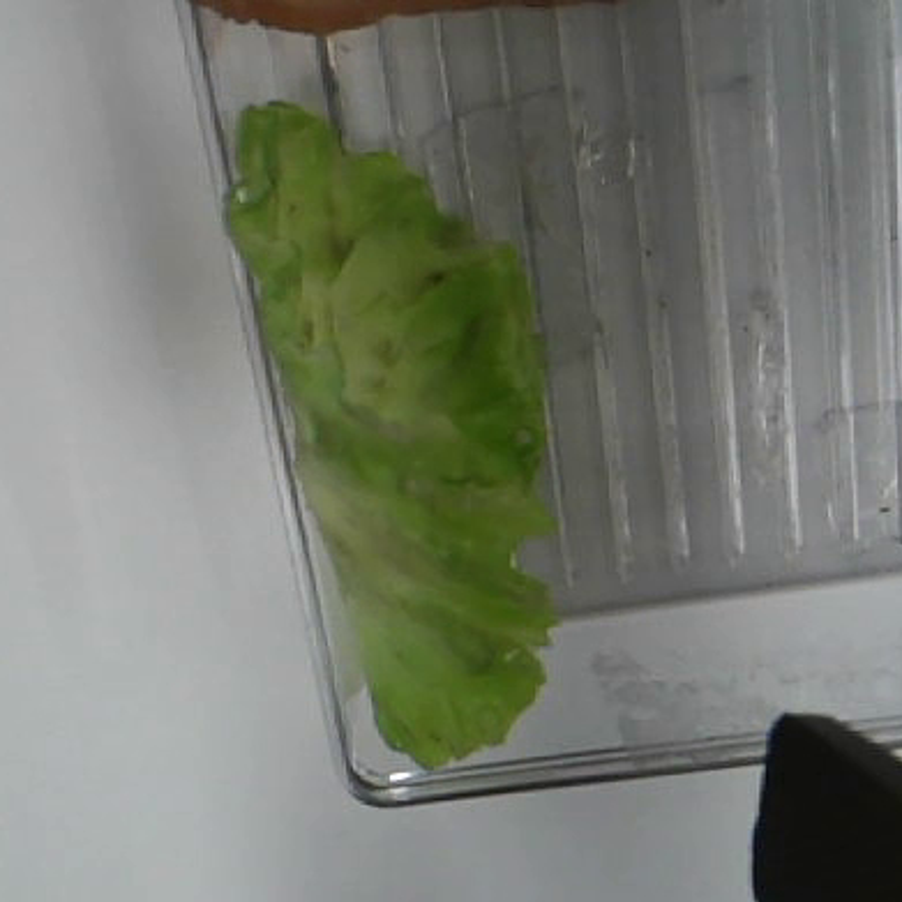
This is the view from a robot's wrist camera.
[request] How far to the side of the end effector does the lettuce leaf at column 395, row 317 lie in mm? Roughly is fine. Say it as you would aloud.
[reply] right: twelve millimetres
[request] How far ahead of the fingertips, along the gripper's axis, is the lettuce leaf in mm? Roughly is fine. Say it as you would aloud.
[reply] one hundred four millimetres
